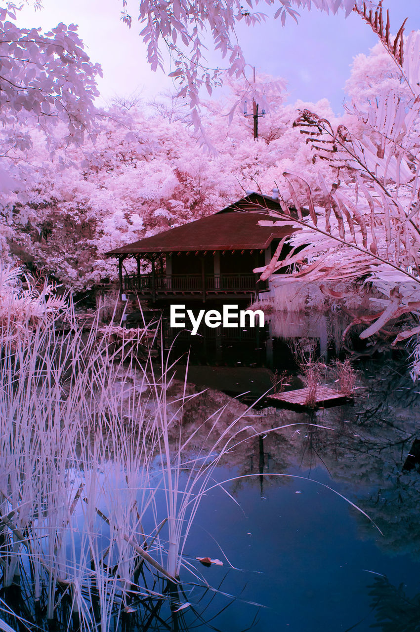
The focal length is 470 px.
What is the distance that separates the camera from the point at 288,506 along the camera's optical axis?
127 inches

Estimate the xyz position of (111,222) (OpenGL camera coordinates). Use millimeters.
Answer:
(-4287, 4071, -20719)

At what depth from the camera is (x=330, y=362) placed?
7988 mm

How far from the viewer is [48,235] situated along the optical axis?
69.3 ft

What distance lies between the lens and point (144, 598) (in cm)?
226

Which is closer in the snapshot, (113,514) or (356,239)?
(356,239)

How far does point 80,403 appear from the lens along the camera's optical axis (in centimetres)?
203

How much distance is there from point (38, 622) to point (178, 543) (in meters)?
0.70

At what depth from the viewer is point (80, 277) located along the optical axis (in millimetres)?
21312

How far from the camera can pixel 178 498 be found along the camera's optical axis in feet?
12.0

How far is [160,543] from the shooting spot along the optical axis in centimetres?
247

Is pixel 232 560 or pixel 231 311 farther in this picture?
pixel 231 311

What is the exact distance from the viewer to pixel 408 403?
18.4ft

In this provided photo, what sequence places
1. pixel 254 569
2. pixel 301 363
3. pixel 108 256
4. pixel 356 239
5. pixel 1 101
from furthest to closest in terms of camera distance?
pixel 108 256 > pixel 301 363 > pixel 1 101 > pixel 254 569 > pixel 356 239

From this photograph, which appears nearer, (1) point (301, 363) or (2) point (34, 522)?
(2) point (34, 522)

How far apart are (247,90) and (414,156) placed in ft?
17.1

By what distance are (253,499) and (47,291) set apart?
3.89 metres

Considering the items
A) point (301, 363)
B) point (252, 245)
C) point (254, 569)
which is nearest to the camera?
point (254, 569)

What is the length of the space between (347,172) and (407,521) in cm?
266

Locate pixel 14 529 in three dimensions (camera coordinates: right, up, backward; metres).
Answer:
(-0.94, -1.03, -2.28)

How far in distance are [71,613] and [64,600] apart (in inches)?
10.5

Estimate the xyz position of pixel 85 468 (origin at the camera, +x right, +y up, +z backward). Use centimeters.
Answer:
(-55, -68, -212)

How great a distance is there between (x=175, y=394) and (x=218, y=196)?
19.3m
